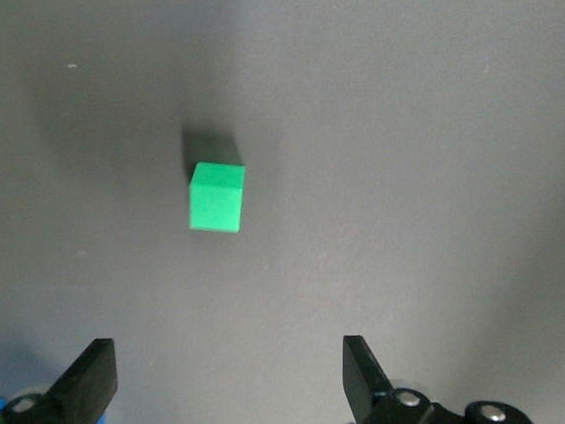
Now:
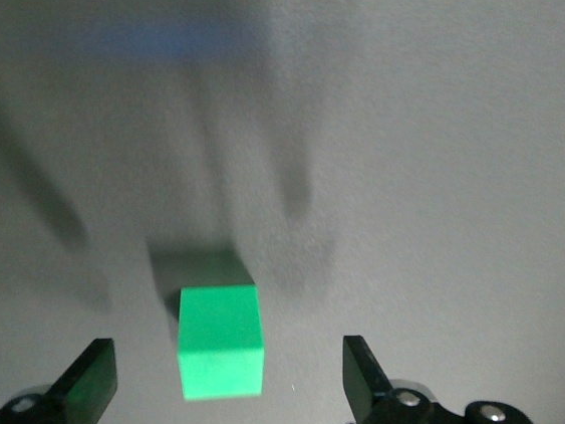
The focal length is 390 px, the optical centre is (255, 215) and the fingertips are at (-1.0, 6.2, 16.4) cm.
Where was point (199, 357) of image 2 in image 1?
[203, 189]
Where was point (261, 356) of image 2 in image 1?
[240, 197]
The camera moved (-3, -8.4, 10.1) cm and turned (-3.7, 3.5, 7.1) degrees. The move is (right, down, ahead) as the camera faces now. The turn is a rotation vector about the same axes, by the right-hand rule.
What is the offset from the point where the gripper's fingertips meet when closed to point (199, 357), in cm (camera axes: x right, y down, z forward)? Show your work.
In image 1: (203, 189)
Lens distortion: small
Corrected for the turn = (203, 189) rotated by (3.7, -3.5, -7.1) degrees = (174, 171)
Shift in y = 171 - 357 = -186 px
Pixels from centre = 171 - 215 = -44 px
Depth = (focal length × move down - pixels from centre × move ahead) / shift = (390 × (-8.4) - (-44) × 10.1) / (-186) = (-3276 - (-444.4)) / (-186) = -2831.6 / (-186) = 15.2 cm
Right of the camera = (x - centre x) × depth / focal length = (199 - 255) × 15.2 / 390 = -2.2 cm
Down from the camera = (y - centre y) × depth / focal length = (357 - 215) × 15.2 / 390 = 5.5 cm
Offset = (right, down, depth) - fingertips = (-2.2, 5.5, 15.2) - (-1.0, 6.2, 16.4) = (-1.2, -0.7, -1.2) cm
Between the fingers? yes
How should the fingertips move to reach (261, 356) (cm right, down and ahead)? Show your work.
In image 1: (240, 197)
Lens distortion: small
Corrected for the turn = (240, 197) rotated by (3.7, -3.5, -7.1) degrees = (212, 175)
Shift in y = 175 - 356 = -181 px
Pixels from centre = 175 - 215 = -40 px
Depth = (focal length × move down - pixels from centre × move ahead) / shift = (390 × (-8.4) - (-40) × 10.1) / (-181) = (-3276 - (-404)) / (-181) = -2872 / (-181) = 15.9 cm
Right of the camera = (x - centre x) × depth / focal length = (261 - 255) × 15.9 / 390 = 0.2 cm
Down from the camera = (y - centre y) × depth / focal length = (356 - 215) × 15.9 / 390 = 5.7 cm
Offset = (right, down, depth) - fingertips = (0.2, 5.7, 15.9) - (-1.0, 6.2, 16.4) = (1.2, -0.5, -0.5) cm
Between the fingers? yes
